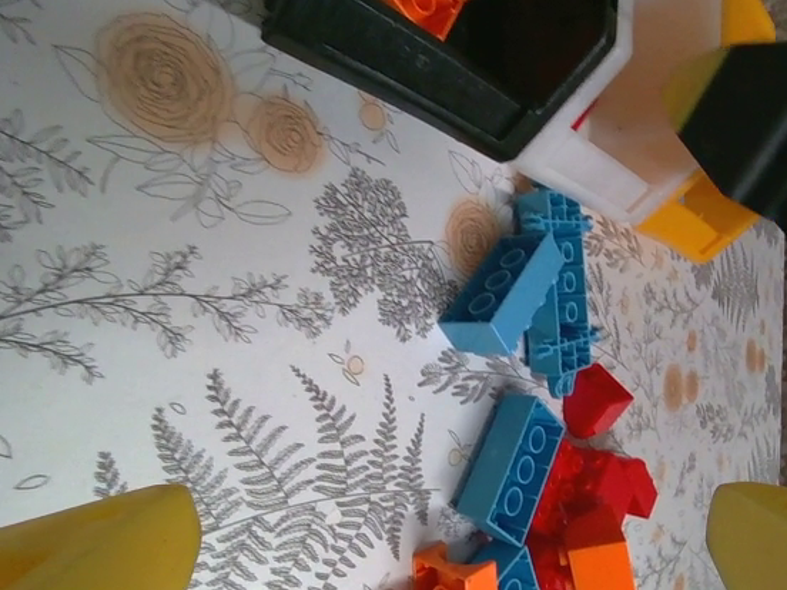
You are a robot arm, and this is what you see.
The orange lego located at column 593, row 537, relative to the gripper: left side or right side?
Right

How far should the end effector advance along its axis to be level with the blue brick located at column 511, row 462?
12.7 centimeters

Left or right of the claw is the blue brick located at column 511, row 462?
Right

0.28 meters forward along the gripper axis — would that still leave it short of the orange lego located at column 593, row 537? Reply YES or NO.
NO

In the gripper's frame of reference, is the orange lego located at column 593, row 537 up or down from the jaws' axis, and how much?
14.9 centimeters down

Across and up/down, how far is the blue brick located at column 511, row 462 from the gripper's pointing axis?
2.1 centimeters right, then 10.4 centimeters down

